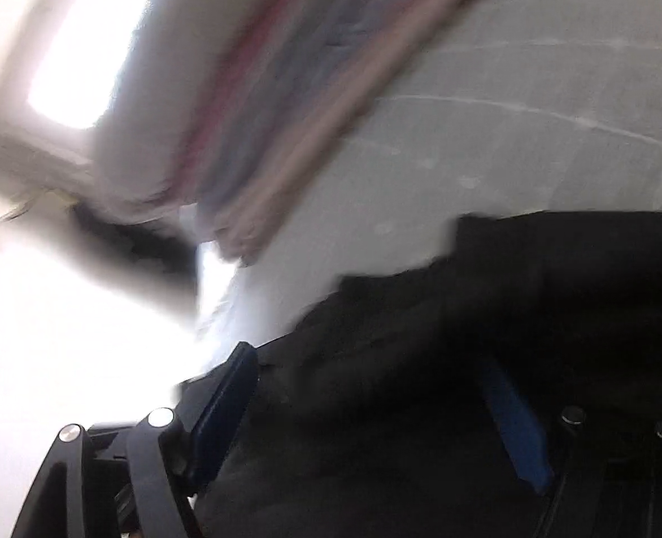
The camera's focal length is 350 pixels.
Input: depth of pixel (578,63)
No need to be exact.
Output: 14 centimeters
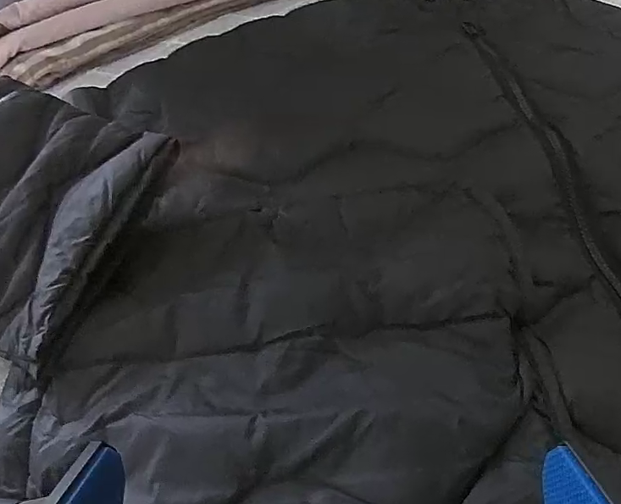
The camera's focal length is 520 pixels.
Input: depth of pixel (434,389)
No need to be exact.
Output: 17 centimeters
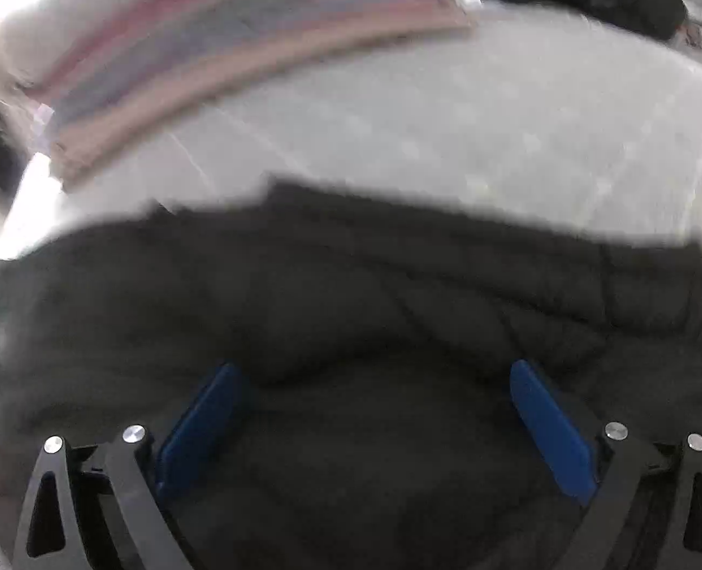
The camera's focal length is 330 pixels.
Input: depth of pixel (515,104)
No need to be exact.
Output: 24 centimeters
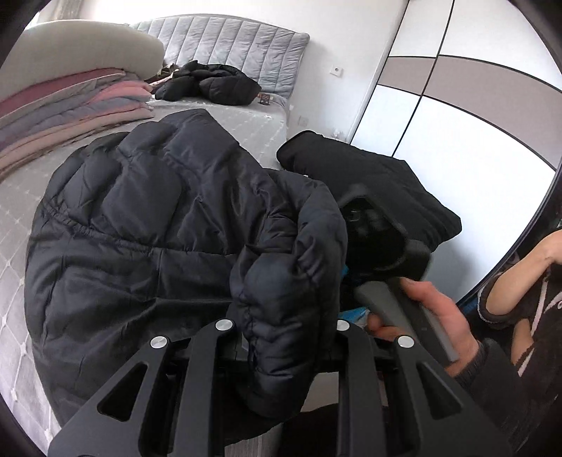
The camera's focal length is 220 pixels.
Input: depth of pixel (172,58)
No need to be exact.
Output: 109 centimeters
